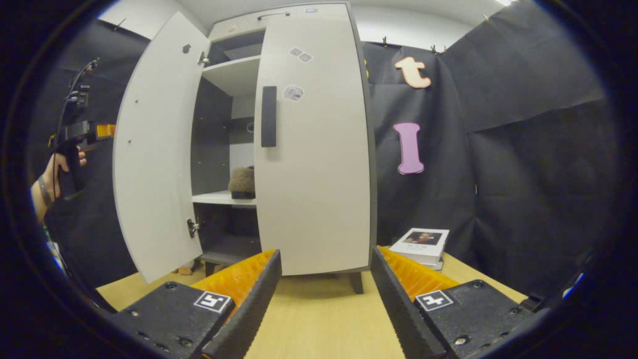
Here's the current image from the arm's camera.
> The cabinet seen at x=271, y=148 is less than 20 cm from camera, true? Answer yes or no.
no
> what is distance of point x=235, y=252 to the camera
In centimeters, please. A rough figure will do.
I'd estimate 49 cm.
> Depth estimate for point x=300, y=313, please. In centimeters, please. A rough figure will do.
About 37 cm.
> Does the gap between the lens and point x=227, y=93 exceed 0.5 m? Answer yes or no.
yes
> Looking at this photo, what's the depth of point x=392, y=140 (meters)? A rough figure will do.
I'd estimate 0.93 m.
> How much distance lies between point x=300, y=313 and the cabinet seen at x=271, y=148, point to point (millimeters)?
Looks like 439 mm.
